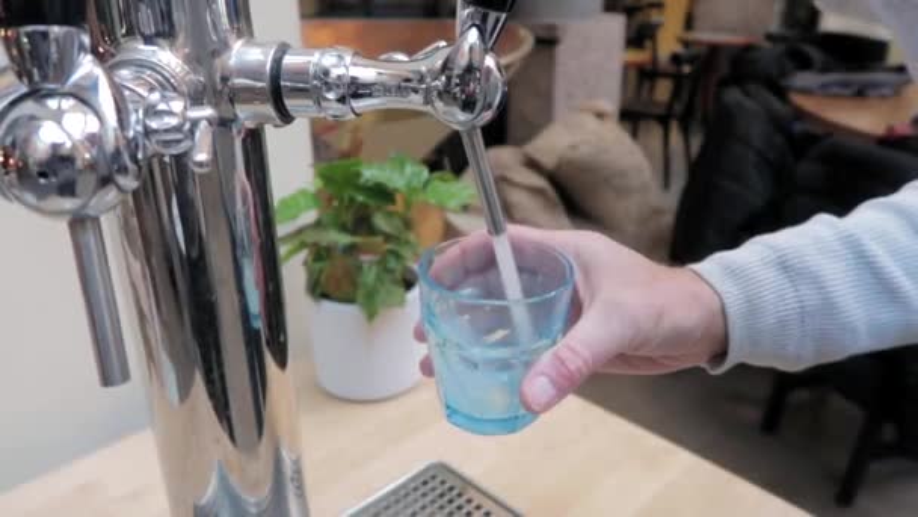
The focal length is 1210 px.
From the camera, how far is the white ceramic planter? In inches, please. Format: JSON

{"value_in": 51.8}

From where this photo was taken, how far away is the potted plant? In inches, please. Format: JSON

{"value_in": 51.8}

How far does the spot at [67, 124] lie from the point of view of this shot? In inches, please. Format: JSON

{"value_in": 28.5}

